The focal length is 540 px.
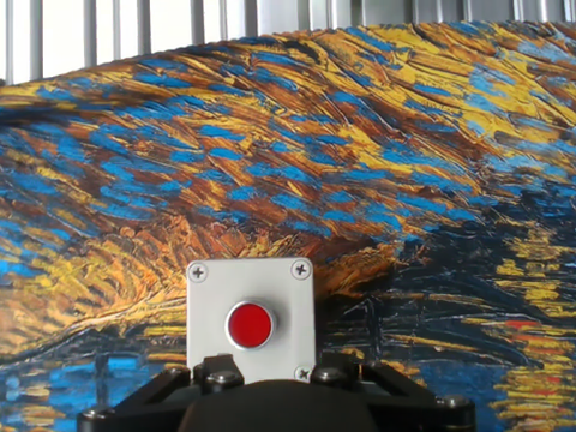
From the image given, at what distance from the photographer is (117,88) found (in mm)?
376

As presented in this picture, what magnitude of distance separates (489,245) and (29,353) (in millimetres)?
337

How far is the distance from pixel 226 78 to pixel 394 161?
13.6 centimetres

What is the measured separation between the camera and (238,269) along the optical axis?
308mm

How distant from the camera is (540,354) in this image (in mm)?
392

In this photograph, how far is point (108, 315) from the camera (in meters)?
0.39

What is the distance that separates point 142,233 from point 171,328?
71 millimetres

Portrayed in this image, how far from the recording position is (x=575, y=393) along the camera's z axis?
39.1cm

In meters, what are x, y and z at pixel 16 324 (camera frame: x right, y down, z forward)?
(-0.192, 0.077, 0.384)

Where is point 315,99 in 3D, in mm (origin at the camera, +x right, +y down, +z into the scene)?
(20, -86, 397)

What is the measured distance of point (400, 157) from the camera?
15.64 inches

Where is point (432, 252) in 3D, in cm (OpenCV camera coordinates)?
(10.5, 2.7, 39.4)

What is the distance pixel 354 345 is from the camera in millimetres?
390

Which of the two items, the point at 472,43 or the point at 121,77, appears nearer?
the point at 121,77

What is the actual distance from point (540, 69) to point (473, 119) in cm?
6.3

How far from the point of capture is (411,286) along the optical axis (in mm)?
393

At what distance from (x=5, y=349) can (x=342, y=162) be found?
0.27 meters

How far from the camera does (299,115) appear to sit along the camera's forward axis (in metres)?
0.40

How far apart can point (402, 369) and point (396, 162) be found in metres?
0.15

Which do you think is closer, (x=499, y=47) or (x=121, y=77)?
(x=121, y=77)
